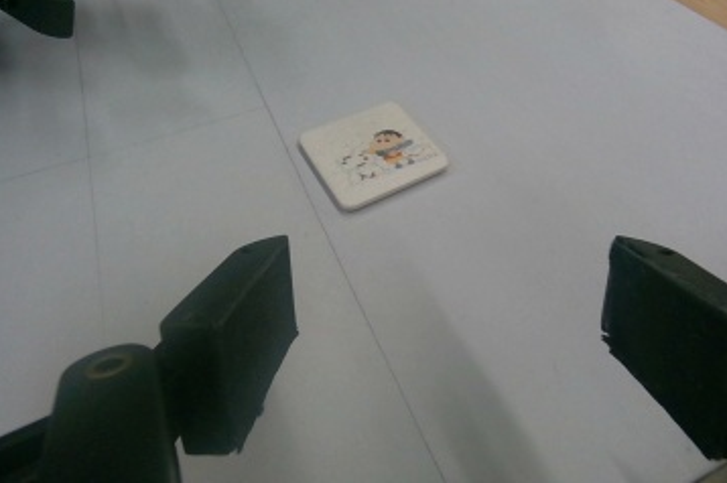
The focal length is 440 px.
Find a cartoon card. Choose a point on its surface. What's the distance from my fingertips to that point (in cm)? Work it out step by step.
Where the fingertips would meet: pixel (444, 264), depth: about 11.2 cm
Cartoon card: pixel (372, 155), depth: about 21.2 cm
Ahead = object depth - fingertip depth = 21.2 - 11.2 = 10.0 cm
Right of the fingertips: about -2.7 cm
Down from the fingertips: about -4.7 cm
Straight-line distance = sqrt(ahead^2 + right^2 + down^2) = sqrt(10.0^2 + (-2.7)^2 + (-4.7)^2) = 11.4 cm
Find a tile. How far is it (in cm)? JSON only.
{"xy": [41, 315], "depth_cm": 17.0}
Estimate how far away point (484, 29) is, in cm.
29.0
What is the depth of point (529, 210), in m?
0.200
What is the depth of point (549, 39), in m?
0.282
